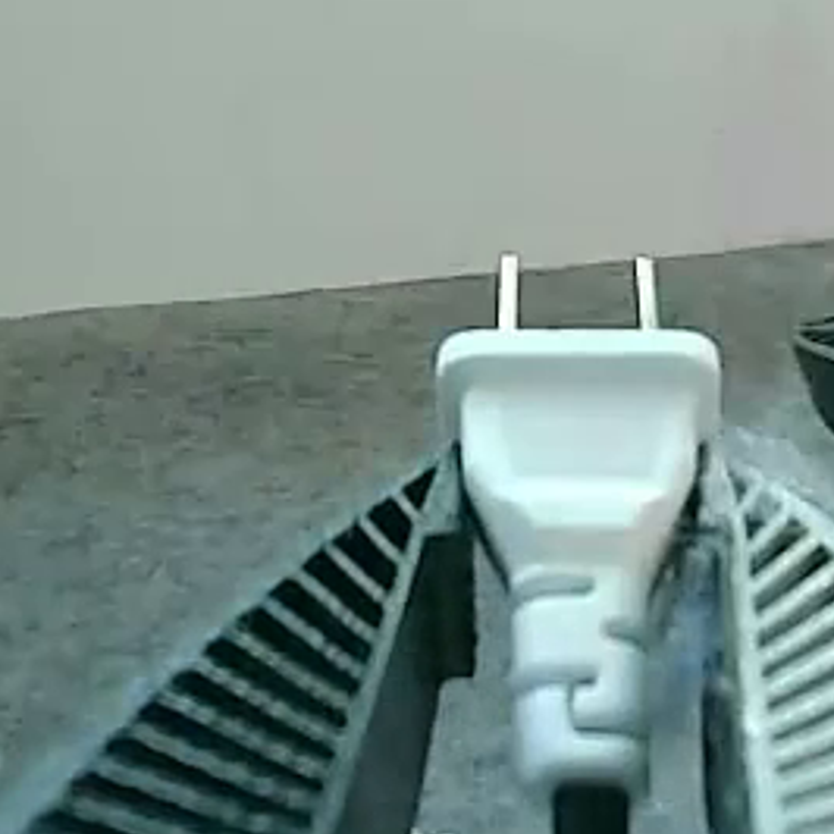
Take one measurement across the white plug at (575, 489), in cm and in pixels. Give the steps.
Physical size ≈ 4.0 cm
Endpoints: (569, 780), (579, 329)
Size in pixels = √((579 − 569)² + (780 − 329)²) = 451 px
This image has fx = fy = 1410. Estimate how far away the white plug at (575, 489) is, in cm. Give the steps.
Depth = focal length × physical size / size in pixels = 1410 × 4.0 / 451 = 12.5 cm
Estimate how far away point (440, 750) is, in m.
0.31
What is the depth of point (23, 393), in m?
0.41
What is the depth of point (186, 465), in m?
0.39
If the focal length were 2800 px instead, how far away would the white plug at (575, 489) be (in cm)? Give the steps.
Depth = focal length × physical size / size in pixels = 2800 × 4.0 / 451 = 24.8 cm
